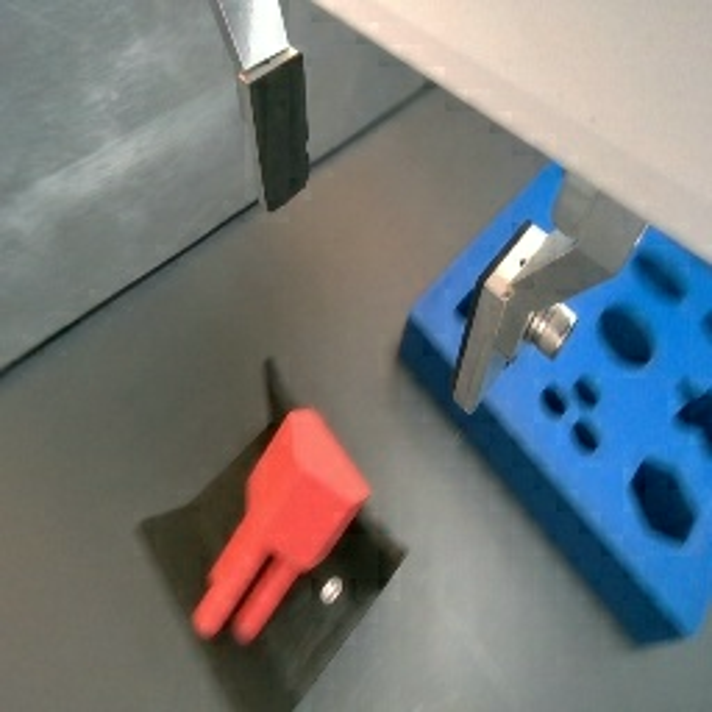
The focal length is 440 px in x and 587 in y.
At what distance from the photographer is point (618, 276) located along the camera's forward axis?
35.6 cm

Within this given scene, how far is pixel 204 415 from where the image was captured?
33.0 centimetres

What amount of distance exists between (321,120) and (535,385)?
28.7cm

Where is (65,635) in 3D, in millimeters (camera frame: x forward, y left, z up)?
(266, 175, -130)

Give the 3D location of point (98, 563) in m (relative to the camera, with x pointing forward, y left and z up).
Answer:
(0.284, 0.164, -0.103)

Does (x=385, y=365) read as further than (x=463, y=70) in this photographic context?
Yes

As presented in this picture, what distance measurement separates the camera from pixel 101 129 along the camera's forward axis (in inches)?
13.52

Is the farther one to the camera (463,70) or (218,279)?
(218,279)

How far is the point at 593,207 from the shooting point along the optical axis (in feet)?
0.27

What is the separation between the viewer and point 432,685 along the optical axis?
0.27m

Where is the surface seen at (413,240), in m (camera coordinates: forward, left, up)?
(0.418, -0.063, 0.084)

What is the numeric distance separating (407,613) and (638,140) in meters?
0.27

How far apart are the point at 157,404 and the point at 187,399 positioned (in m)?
0.02

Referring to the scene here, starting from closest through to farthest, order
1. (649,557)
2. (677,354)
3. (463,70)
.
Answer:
(463,70), (649,557), (677,354)

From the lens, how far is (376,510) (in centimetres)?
31.4

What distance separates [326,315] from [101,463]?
0.19m

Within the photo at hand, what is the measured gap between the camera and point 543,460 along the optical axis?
0.938ft

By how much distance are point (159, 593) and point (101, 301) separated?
0.18 meters

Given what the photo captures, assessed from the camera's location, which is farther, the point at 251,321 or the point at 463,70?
the point at 251,321

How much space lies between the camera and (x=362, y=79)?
464 millimetres

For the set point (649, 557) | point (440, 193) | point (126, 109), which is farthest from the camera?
point (440, 193)

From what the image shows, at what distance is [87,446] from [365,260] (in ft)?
0.83

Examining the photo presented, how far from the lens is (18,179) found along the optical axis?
0.32 m
